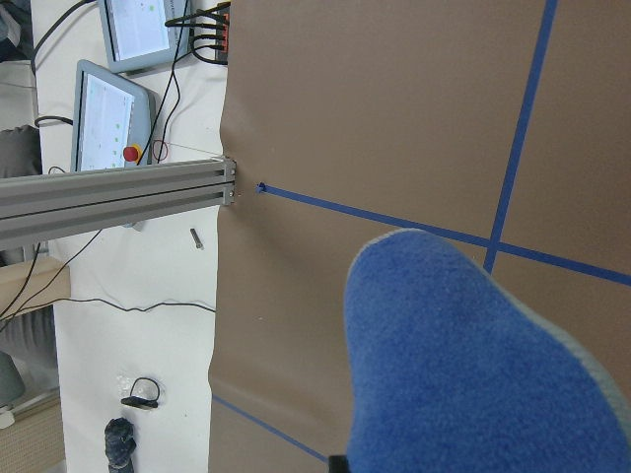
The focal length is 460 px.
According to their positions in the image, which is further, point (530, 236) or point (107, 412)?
point (107, 412)

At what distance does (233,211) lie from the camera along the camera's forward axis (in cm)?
69.4

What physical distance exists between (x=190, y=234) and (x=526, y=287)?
0.64 m

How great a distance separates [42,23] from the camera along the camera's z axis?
101.6 cm

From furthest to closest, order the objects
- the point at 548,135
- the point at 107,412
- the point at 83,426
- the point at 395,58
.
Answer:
the point at 83,426 → the point at 107,412 → the point at 395,58 → the point at 548,135

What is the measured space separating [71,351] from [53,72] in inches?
28.96

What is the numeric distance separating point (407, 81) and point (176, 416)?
3.020 ft

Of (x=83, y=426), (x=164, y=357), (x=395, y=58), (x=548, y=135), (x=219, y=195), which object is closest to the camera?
(x=548, y=135)

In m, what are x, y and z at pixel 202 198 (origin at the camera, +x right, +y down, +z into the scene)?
(-0.157, -0.050, 0.628)

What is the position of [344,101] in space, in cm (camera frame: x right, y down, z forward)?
(3.4, -16.5, 56.1)

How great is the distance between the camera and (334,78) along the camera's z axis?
56.2cm

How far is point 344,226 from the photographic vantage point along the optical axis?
1.964ft

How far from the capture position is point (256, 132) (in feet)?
2.10

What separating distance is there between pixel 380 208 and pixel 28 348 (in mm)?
1288

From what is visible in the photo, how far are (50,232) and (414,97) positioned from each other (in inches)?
16.23

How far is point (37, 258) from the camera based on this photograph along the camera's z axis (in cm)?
119.1

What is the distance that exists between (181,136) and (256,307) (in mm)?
375

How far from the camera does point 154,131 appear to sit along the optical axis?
35.37 inches

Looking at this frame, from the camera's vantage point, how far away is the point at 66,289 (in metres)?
1.19

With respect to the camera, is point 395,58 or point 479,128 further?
point 395,58

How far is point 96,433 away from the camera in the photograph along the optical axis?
4.237ft

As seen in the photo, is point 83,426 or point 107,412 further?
point 83,426

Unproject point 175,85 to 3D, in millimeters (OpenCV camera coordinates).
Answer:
(-262, -278, 845)
